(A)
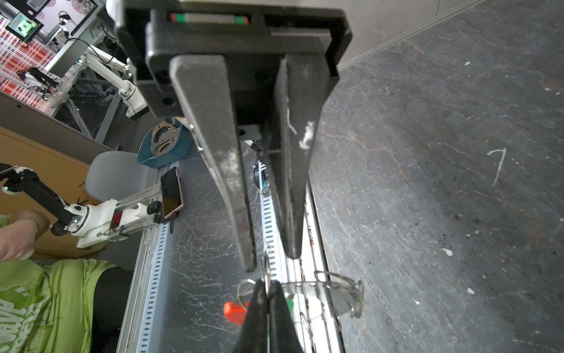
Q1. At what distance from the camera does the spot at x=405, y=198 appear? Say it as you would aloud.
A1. thirty-seven centimetres

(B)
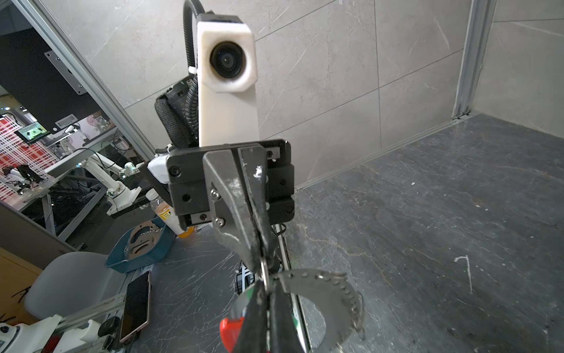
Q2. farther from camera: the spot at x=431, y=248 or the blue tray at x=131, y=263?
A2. the blue tray at x=131, y=263

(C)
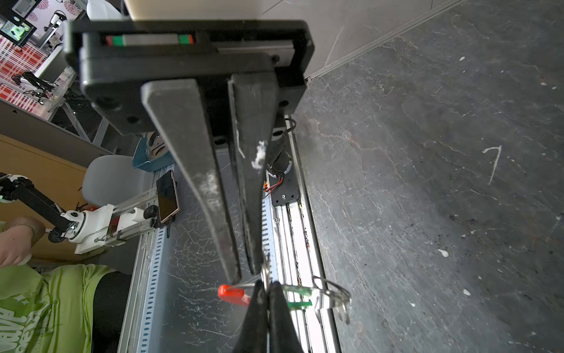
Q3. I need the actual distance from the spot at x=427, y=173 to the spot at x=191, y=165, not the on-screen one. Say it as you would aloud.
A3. forty-three centimetres

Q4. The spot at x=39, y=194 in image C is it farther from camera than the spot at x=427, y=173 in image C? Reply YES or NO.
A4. YES

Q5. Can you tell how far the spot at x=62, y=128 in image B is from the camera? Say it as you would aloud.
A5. sixty-one centimetres

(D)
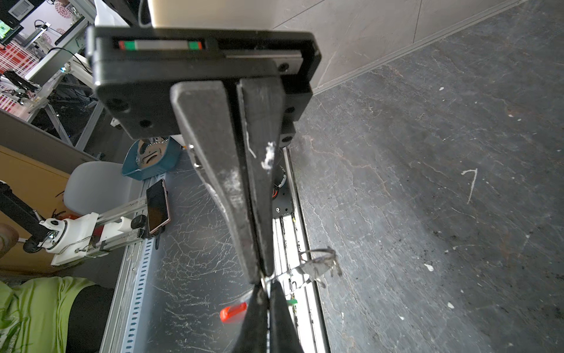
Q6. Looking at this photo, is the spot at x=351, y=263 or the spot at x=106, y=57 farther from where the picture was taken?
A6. the spot at x=351, y=263

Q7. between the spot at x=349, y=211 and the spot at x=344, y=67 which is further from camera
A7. the spot at x=344, y=67

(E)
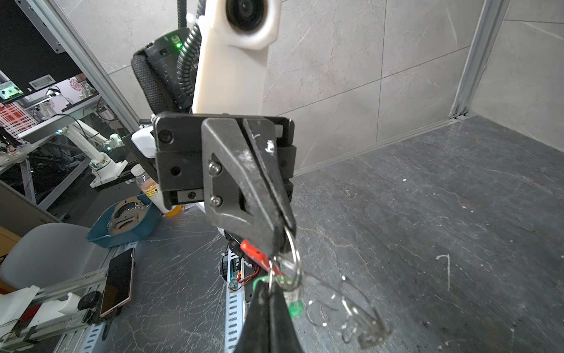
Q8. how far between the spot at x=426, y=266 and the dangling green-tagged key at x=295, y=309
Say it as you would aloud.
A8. forty-five centimetres

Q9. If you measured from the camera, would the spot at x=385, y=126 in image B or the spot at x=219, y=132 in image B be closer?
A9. the spot at x=219, y=132 in image B

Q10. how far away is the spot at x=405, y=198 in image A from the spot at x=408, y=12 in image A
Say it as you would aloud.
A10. fifty-one centimetres

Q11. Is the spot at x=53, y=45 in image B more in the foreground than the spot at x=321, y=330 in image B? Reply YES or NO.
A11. NO

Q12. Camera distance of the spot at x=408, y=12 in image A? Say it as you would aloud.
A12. fifty-five centimetres

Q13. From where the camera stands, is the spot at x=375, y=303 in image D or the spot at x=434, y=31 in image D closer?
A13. the spot at x=375, y=303 in image D

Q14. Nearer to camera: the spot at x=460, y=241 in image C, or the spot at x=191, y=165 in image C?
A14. the spot at x=191, y=165 in image C

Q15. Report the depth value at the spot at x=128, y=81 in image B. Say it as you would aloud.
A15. fifty-three centimetres

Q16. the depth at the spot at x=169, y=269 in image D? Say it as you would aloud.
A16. fifty-four centimetres

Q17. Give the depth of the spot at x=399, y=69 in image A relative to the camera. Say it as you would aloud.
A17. forty-nine centimetres

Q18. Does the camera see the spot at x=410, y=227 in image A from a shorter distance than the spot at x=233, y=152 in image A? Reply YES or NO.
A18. NO

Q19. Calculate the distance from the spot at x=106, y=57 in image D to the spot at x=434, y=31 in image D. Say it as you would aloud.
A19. eighty-four centimetres

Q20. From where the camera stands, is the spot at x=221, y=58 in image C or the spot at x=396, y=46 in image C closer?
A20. the spot at x=221, y=58 in image C

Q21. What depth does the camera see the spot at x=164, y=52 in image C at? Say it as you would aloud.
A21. eight centimetres

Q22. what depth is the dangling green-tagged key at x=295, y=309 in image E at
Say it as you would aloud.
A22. seven centimetres

